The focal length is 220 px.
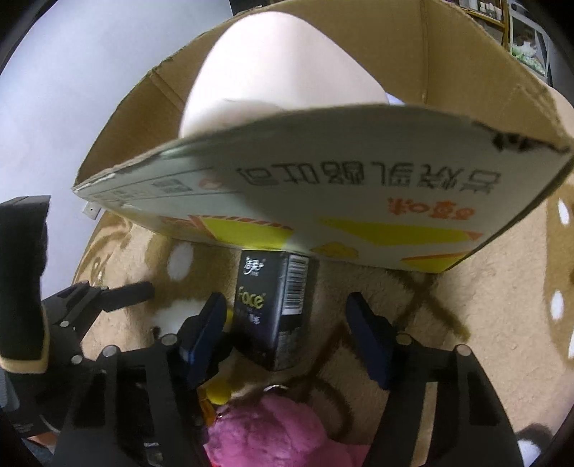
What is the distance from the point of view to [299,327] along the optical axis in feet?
0.380

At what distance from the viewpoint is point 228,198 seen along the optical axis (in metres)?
0.067

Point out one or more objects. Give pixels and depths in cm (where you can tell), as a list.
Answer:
- black tissue pack [273, 313]: 10.9 cm
- pink plush [276, 431]
- printed cardboard box [359, 194]: 4.8 cm
- pale cushion [273, 72]

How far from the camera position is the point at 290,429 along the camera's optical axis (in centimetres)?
8.1

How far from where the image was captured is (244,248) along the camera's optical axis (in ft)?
0.485

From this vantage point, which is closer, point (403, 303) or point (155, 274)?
point (403, 303)

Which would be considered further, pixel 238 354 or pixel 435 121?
pixel 238 354

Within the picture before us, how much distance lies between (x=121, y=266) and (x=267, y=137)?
26.4 centimetres

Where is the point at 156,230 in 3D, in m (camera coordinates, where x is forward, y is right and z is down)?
(0.163, -0.109, -0.007)

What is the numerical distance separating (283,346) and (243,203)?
0.079 metres

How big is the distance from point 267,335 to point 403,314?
0.250 feet

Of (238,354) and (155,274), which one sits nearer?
(238,354)

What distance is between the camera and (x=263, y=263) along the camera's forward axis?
0.121 metres

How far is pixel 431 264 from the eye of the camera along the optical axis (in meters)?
0.092

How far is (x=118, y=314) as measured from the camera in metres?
0.186

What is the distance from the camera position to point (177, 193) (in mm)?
69

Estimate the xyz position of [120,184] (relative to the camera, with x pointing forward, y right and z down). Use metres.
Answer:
(0.070, -0.068, -0.022)

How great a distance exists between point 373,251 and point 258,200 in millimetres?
56
